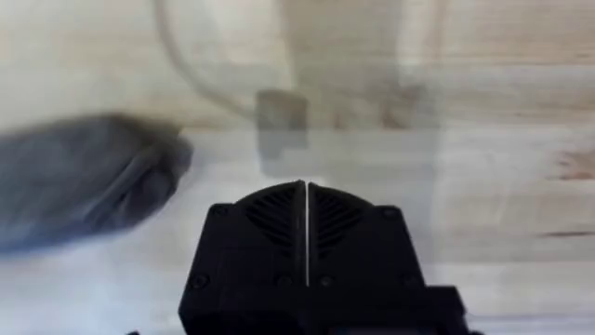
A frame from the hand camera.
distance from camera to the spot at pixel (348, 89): 23 cm
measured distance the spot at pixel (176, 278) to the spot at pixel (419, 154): 24 cm
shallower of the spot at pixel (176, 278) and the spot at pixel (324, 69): the spot at pixel (324, 69)
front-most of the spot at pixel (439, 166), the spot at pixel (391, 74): the spot at pixel (391, 74)
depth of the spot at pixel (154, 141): 23 cm
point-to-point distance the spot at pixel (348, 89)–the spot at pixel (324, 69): 2 cm
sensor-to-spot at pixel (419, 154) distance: 25 cm
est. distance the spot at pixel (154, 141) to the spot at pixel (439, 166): 21 cm
